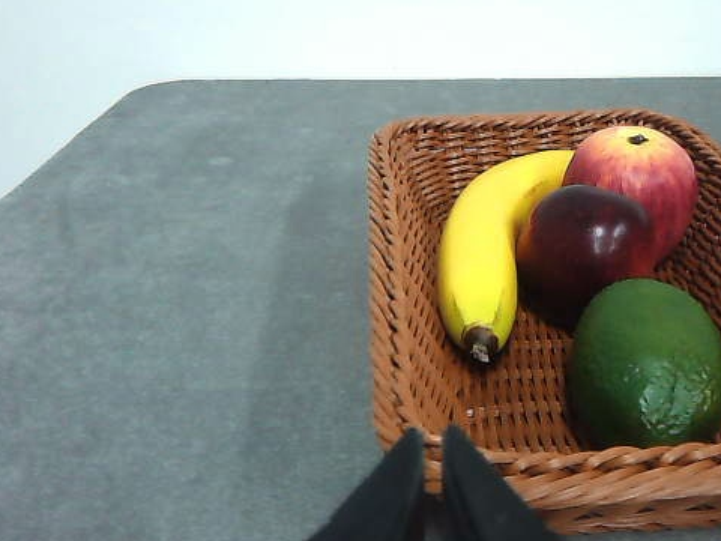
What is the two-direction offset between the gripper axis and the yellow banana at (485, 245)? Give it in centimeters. 2.3 centimeters to the right, 2.3 centimeters down
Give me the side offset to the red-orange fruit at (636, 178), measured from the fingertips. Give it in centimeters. 9.8 centimeters to the right
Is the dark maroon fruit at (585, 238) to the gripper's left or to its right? Right
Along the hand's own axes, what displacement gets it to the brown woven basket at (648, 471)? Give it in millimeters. 58 millimeters to the right, 44 millimeters down, 54 millimeters forward
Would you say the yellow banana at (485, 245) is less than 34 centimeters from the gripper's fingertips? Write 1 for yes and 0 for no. 1
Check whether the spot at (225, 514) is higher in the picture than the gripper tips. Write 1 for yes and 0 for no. 0
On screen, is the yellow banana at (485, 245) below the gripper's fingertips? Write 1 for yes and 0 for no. 0
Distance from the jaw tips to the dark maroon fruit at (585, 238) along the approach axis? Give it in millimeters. Approximately 183 millimeters
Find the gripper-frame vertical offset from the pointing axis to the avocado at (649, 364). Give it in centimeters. 3.7 centimeters down
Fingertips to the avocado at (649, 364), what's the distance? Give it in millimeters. Approximately 132 millimeters
